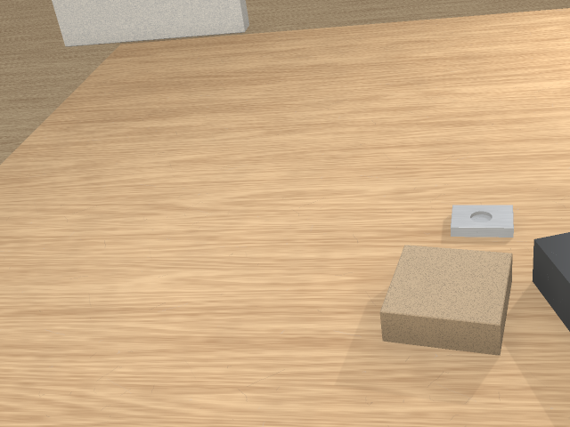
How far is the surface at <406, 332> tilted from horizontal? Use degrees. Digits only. 90
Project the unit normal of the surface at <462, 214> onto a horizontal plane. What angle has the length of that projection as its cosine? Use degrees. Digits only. 90
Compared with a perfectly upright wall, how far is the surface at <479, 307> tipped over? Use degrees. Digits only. 90
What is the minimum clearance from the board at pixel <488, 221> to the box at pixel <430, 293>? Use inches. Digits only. 3
